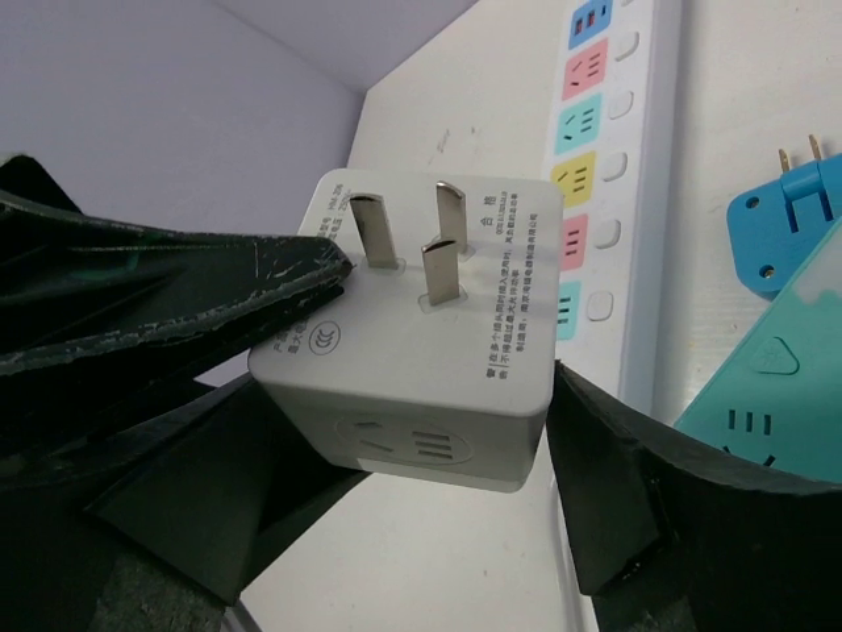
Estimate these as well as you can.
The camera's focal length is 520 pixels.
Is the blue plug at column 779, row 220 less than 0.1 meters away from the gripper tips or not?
No

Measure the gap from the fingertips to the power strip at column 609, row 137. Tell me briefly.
Roughly 0.225 meters.

